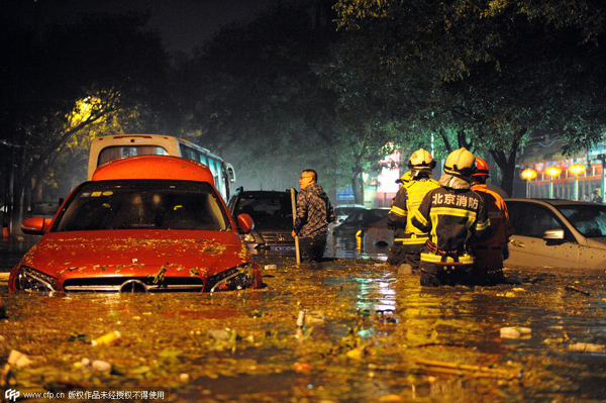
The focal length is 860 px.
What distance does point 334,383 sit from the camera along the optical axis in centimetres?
464

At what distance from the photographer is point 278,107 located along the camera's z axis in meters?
47.2

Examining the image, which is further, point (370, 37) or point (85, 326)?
point (370, 37)

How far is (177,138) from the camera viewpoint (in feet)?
69.7

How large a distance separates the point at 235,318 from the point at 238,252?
1.31 m

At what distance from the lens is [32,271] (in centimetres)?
740

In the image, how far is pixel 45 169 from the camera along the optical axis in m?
51.2

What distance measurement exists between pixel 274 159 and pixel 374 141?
1457 cm

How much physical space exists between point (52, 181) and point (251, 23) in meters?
30.1

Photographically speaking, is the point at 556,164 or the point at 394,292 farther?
the point at 556,164

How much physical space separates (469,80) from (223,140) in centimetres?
3470

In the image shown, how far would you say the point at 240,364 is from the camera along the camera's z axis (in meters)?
5.09

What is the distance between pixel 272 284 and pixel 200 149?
50.4ft

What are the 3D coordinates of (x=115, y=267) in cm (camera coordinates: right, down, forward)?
(-157, 55, 719)

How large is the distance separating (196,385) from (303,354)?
1027 millimetres

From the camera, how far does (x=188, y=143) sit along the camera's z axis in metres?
22.6

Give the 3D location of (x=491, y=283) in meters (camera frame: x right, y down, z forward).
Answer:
(2.11, 0.92, 9.65)

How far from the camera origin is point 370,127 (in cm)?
3666

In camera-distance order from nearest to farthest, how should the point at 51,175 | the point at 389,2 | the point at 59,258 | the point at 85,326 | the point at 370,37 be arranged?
1. the point at 85,326
2. the point at 59,258
3. the point at 389,2
4. the point at 370,37
5. the point at 51,175

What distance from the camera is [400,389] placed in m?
4.54

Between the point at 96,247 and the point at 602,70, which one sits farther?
the point at 602,70

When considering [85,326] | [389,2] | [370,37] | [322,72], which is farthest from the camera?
[322,72]

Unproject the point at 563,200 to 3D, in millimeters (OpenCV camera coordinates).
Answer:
(4231, -16, 13984)
